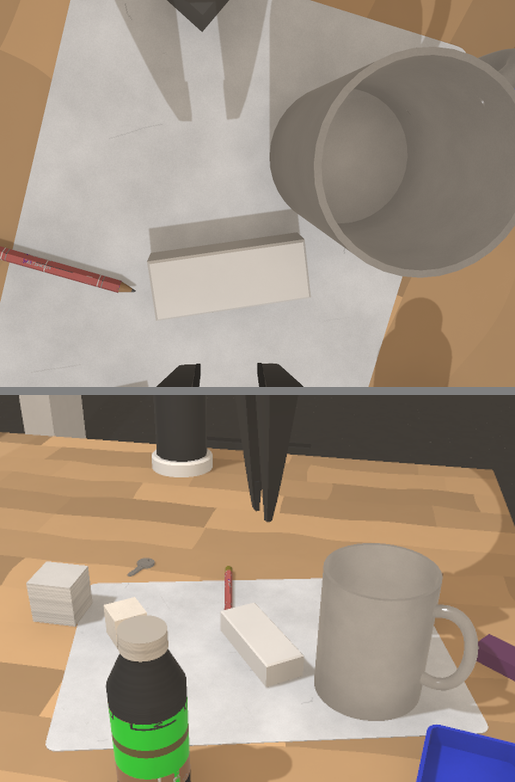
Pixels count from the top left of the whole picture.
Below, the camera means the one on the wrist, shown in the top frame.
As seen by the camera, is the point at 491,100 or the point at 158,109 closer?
the point at 491,100

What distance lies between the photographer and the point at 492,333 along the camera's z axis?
0.321 m

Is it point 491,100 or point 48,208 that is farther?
point 48,208

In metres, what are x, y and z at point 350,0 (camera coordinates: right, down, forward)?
(0.056, -0.117, 0.285)

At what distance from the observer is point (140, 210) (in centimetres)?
28.2

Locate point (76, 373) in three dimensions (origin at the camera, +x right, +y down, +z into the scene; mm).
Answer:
(-114, 113, 288)

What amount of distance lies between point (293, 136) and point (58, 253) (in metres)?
0.162

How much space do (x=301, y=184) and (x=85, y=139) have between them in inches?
5.61

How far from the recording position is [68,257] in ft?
0.917

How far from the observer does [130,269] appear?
0.285 metres

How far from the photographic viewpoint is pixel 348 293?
0.304 meters

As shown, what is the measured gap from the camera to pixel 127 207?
0.921ft

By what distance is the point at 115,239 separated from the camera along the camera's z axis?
11.10 inches

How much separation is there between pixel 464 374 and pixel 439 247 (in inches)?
6.29

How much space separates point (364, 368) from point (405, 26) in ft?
0.719

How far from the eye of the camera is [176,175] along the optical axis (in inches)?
11.12
